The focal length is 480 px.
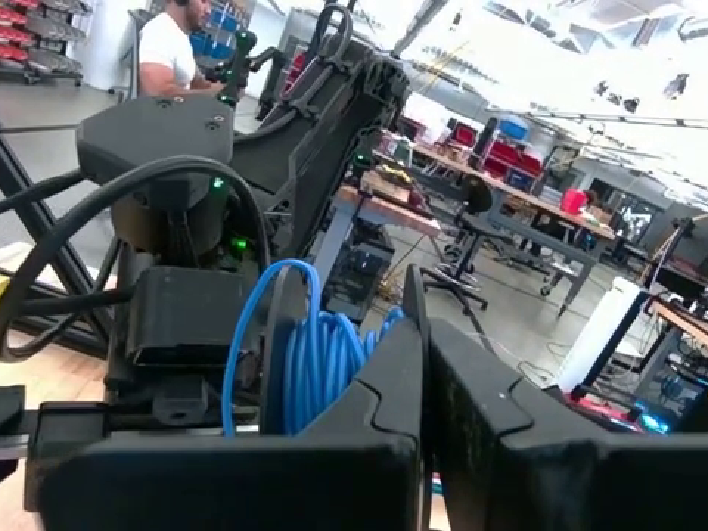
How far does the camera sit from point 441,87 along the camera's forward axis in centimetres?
512.7

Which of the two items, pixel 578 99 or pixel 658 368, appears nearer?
pixel 658 368

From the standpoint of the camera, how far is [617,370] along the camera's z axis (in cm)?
332.9

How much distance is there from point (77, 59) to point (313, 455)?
6.326 metres

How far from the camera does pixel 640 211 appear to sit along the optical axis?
474.6 centimetres

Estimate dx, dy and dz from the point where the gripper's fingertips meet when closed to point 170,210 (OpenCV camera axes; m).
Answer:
(-0.100, -0.043, 0.113)

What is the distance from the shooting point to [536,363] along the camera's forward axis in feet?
10.600

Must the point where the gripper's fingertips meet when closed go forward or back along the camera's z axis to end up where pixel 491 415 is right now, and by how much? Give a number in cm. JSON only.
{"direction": "back", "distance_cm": 4.6}

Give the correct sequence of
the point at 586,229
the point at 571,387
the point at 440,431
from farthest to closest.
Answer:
1. the point at 586,229
2. the point at 571,387
3. the point at 440,431

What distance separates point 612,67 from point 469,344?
5753mm

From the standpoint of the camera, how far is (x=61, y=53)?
498.0 cm

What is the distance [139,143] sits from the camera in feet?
0.716

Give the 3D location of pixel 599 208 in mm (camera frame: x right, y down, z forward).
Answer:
(2591, -599, 4881)

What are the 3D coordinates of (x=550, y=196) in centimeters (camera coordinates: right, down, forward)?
(203.6, -70.9, 481.4)

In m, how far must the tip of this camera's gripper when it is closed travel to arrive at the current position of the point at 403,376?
0.035

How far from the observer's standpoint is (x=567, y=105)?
498.7cm

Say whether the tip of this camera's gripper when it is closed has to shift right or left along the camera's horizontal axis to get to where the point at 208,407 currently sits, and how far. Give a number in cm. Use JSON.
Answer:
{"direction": "left", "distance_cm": 8.2}

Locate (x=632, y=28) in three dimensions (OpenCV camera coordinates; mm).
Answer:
(2776, -2364, 4563)

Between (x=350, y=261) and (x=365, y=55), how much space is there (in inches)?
85.37

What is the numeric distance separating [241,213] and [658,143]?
5611 millimetres

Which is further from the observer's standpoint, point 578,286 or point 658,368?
point 578,286

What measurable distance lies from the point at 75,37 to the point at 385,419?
6228 mm

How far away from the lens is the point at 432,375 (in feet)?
0.294

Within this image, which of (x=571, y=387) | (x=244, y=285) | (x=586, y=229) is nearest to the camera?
(x=244, y=285)

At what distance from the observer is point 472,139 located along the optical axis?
4.962 meters

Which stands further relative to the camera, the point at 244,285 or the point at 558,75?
the point at 558,75

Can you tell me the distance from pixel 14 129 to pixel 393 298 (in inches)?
115.69
